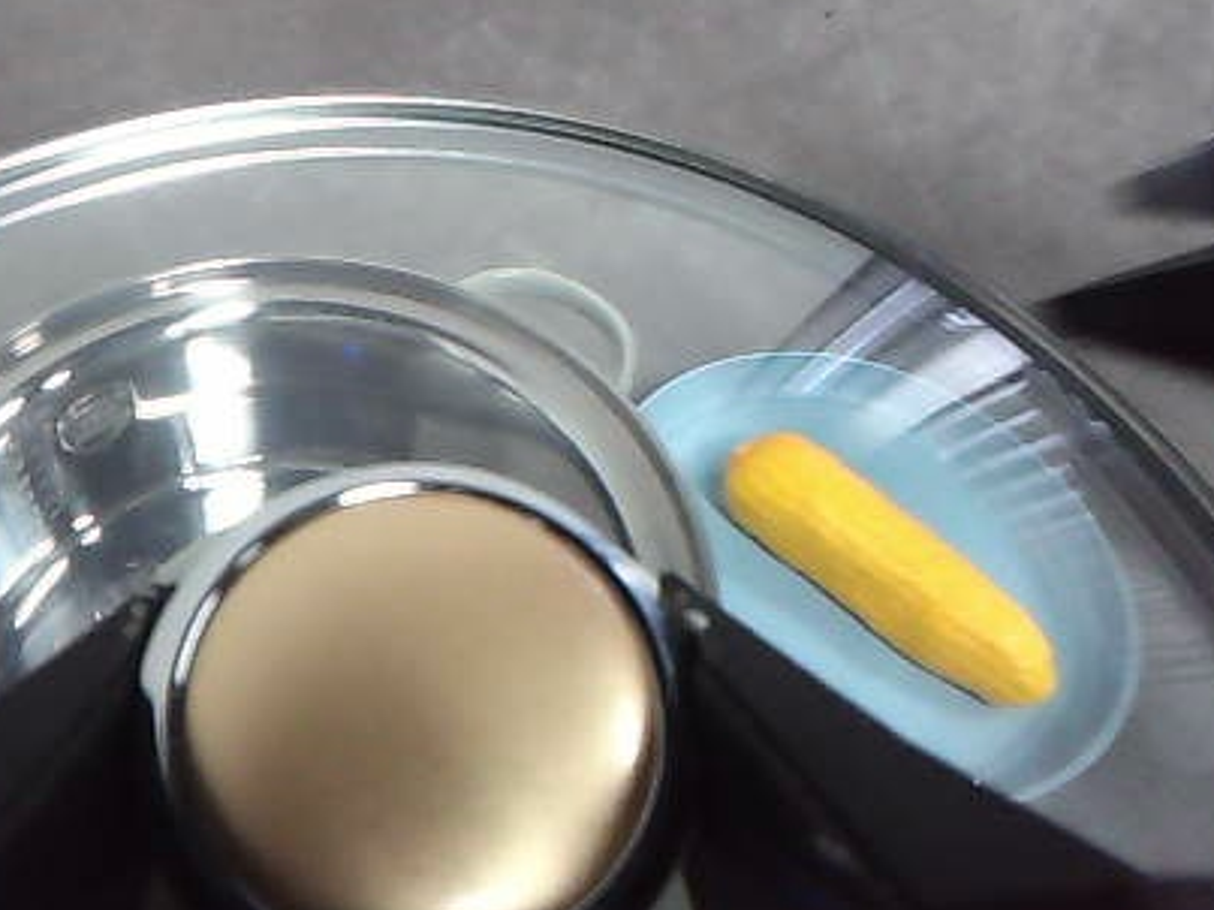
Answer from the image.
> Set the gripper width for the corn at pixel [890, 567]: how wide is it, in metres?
~0.044 metres
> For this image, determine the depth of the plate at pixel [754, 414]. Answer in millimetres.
~569 millimetres
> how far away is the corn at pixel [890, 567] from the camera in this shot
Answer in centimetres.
~49.5 centimetres
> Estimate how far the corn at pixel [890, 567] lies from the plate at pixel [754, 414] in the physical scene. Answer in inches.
~3.7 inches
